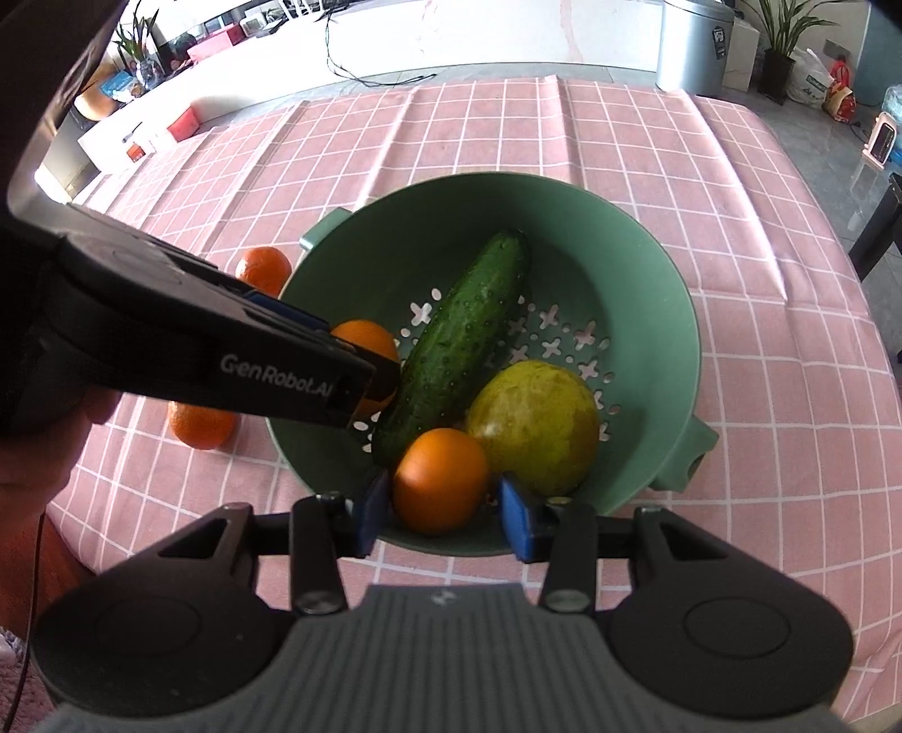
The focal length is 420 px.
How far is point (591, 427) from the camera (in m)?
0.18
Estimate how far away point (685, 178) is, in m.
0.30
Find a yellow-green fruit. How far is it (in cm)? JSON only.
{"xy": [534, 418], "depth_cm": 17.1}
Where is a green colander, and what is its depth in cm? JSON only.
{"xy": [609, 311], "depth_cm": 22.7}
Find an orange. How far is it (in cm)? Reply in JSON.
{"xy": [440, 487], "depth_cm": 12.9}
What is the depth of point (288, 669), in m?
0.04
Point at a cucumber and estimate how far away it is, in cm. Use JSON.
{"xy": [443, 370], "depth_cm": 21.2}
